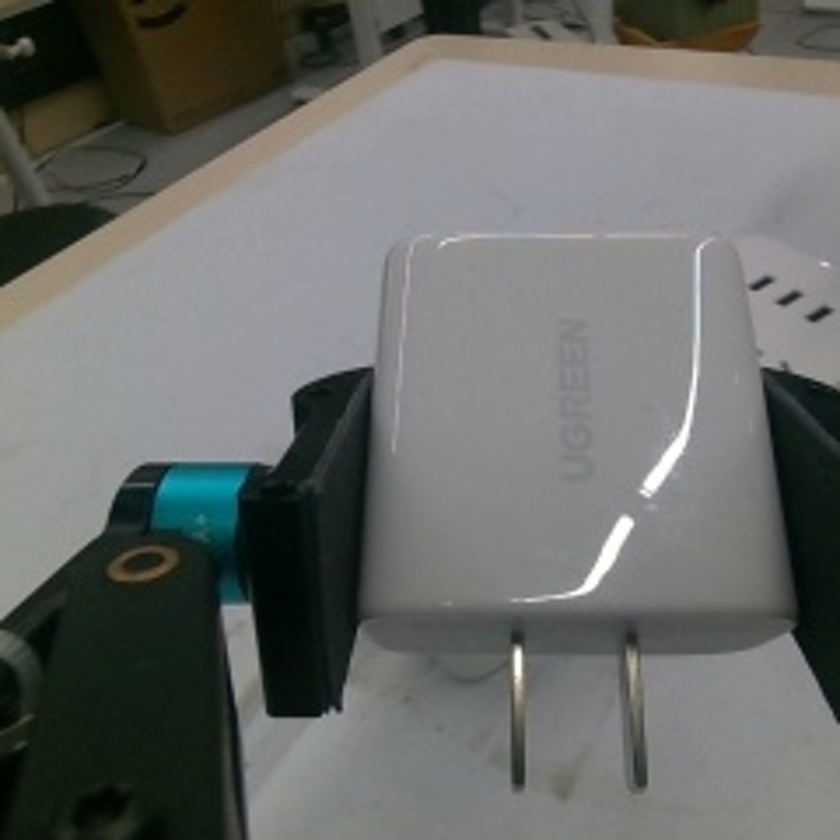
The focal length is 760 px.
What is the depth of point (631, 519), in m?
0.075
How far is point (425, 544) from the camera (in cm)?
7.5
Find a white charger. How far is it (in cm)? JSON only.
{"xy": [572, 509], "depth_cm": 7.6}
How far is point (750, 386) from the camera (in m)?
0.082
